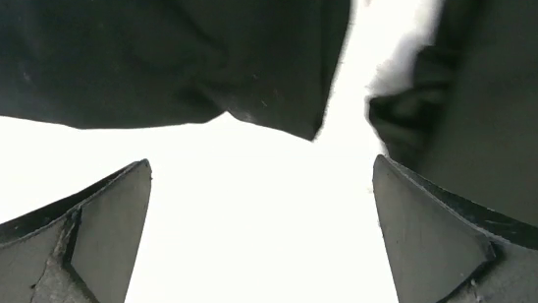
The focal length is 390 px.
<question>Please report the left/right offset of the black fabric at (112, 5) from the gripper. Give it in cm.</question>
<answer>left by 7.5 centimeters</answer>
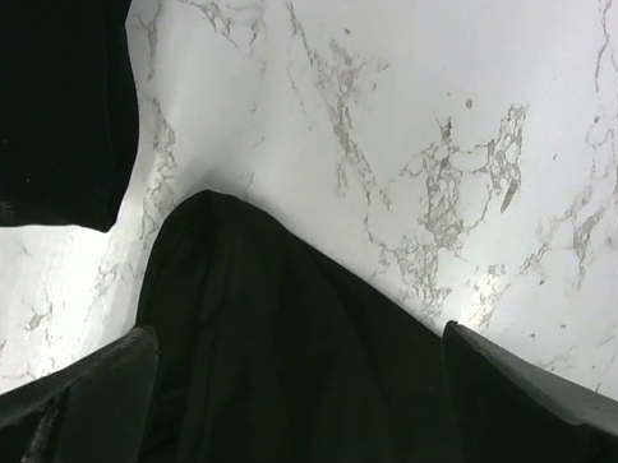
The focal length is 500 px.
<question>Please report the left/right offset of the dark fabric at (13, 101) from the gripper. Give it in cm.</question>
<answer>left by 10.2 centimeters</answer>
